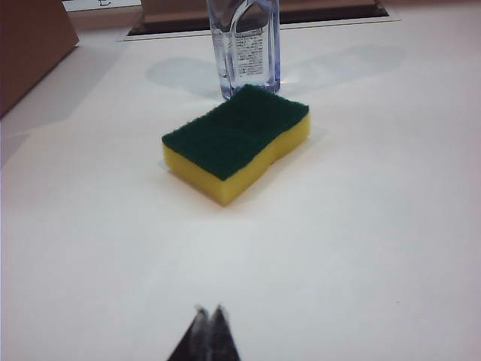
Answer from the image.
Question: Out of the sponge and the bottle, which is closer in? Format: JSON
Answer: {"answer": "sponge"}

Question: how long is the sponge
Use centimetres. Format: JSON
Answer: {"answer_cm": 10.8}

